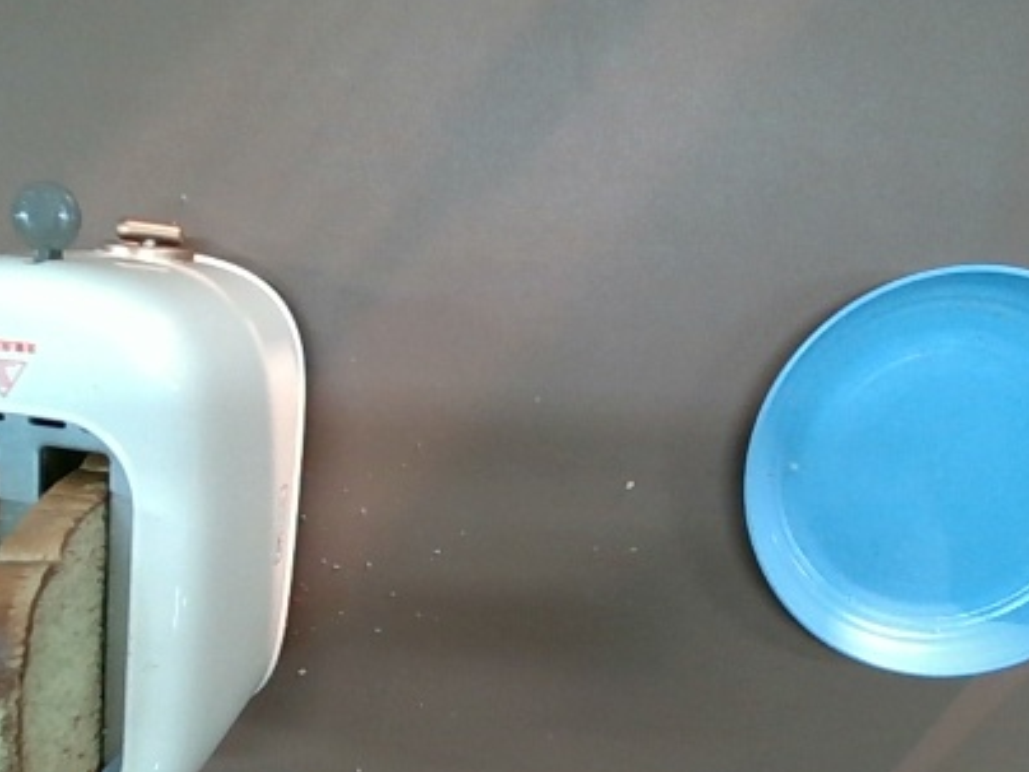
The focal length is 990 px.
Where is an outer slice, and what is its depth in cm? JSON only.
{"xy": [31, 625], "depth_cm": 28.9}
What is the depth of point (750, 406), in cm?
48.6
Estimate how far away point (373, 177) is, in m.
0.468
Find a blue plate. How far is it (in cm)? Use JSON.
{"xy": [961, 472], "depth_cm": 48.3}
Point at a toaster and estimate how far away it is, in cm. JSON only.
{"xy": [141, 350], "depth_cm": 33.3}
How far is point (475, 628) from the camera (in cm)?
52.0
